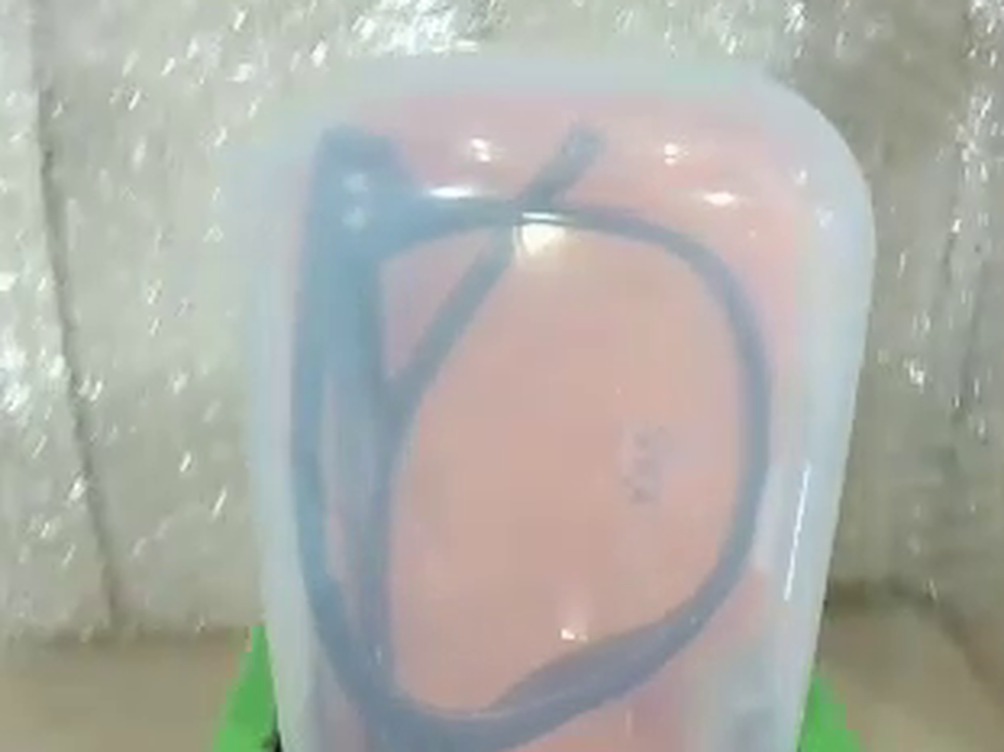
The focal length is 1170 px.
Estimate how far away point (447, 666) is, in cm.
11.4
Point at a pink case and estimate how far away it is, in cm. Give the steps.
Location: (550, 563)
Endpoints: (267, 570), (822, 587)
Size in the image = √((822 − 267)² + (587 − 570)²) = 555 px
Physical size ≈ 5.6 cm
Distance from the camera = focal length × physical size / size in the image = 1170 × 5.6 / 555 = 11.8 cm
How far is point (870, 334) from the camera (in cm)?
27.3
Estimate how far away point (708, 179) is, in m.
0.105
